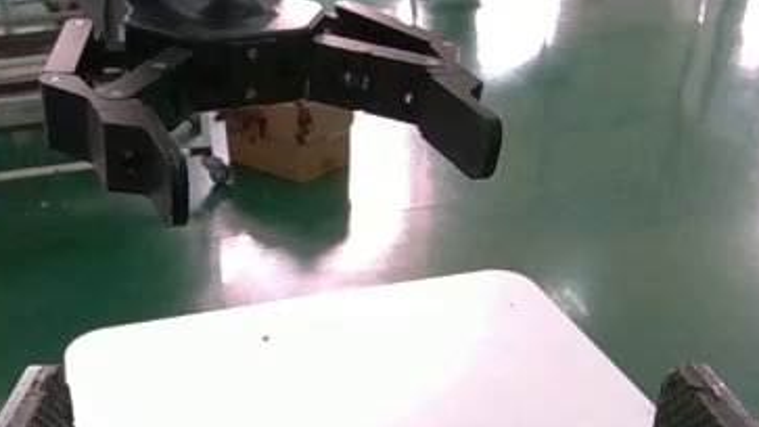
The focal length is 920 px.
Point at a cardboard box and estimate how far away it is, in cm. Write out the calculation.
Location: (289, 139)
Edge pixels: (231, 141), (348, 141)
Size in pixels = 348 - 231 = 117 px
Actual size ≈ 44.0 cm
Depth = focal length × actual size / size in pixels = 920 × 44.0 / 117 = 346.0 cm
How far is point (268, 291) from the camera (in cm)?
268.8
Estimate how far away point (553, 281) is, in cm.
267.6
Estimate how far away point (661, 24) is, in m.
4.752
